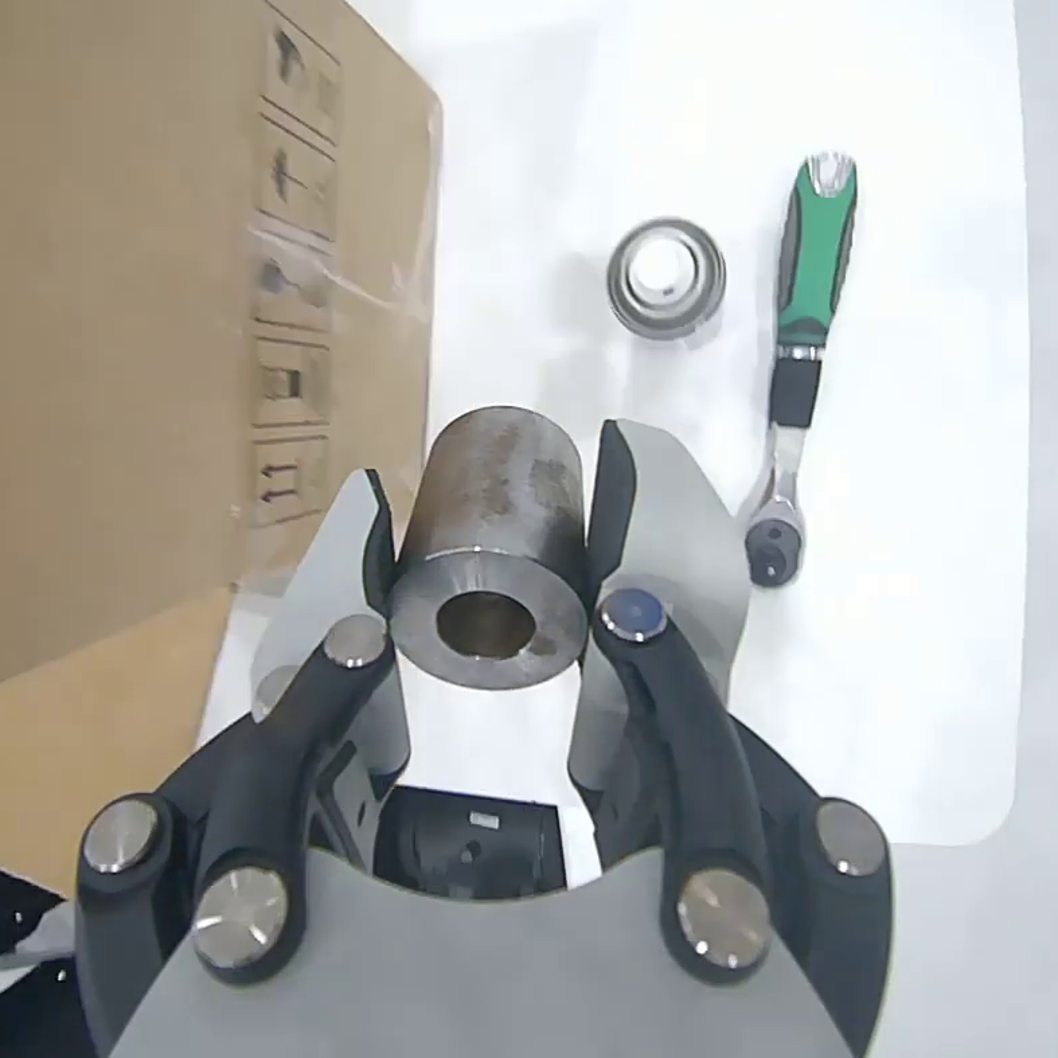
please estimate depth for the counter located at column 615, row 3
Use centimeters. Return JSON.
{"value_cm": 32.4}

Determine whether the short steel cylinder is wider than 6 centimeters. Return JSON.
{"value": false}

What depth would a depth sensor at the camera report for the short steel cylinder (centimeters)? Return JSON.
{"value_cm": 10.4}

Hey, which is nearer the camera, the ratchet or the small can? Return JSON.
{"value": "small can"}

